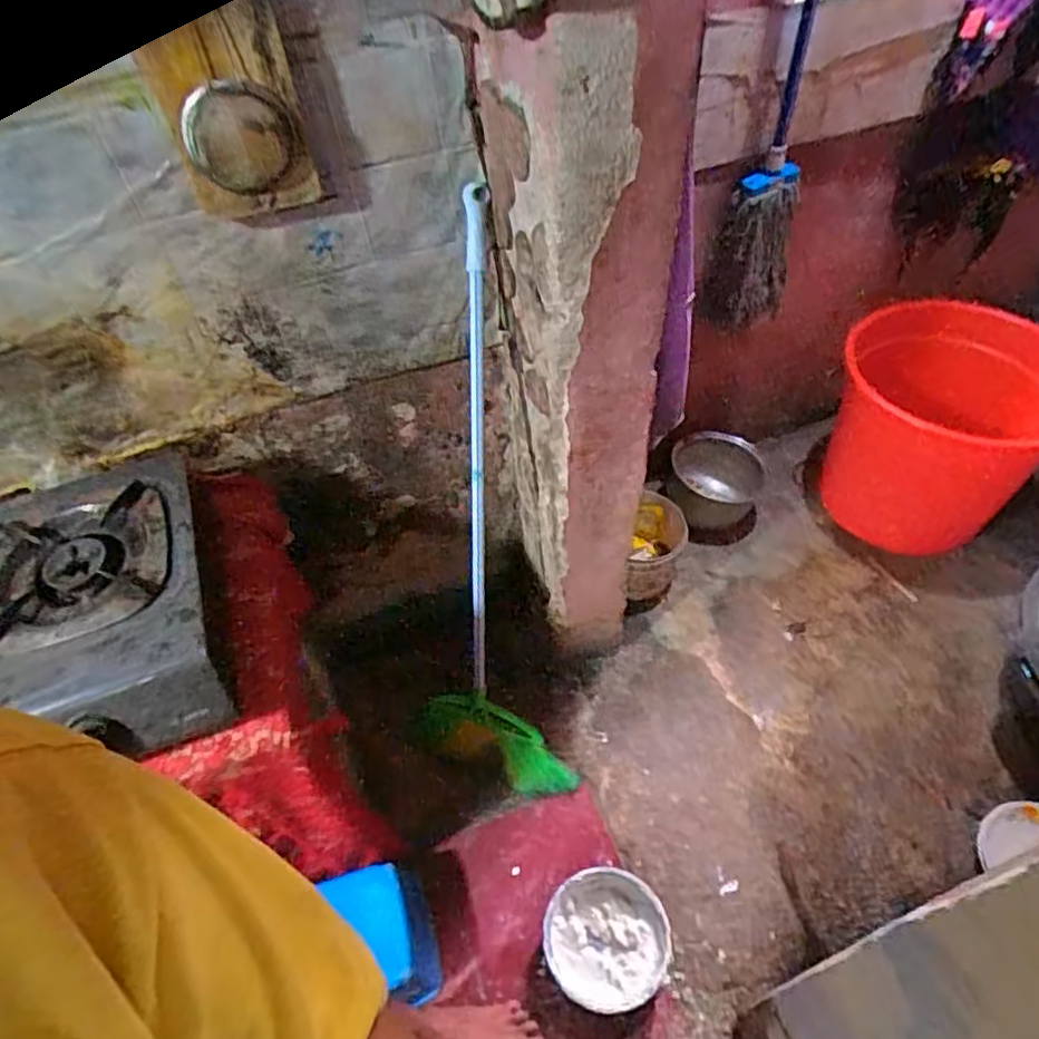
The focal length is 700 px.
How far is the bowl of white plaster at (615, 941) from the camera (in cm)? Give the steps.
Opposite edges: (606, 866), (606, 1016)
Actual size ≈ 25.0 cm
Size in pixels = 1016 − 866 = 150 px
Distance = focal length × actual size ÷ size in pixels = 700 × 25.0 ÷ 150 = 116.7 cm
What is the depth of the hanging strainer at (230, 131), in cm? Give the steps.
Opposite edges: (179, 135), (296, 135)
Actual size ≈ 11.8 cm
Size in pixels = 296 − 179 = 117 px
Distance = focal length × actual size ÷ size in pixels = 700 × 11.8 ÷ 117 = 70.6 cm
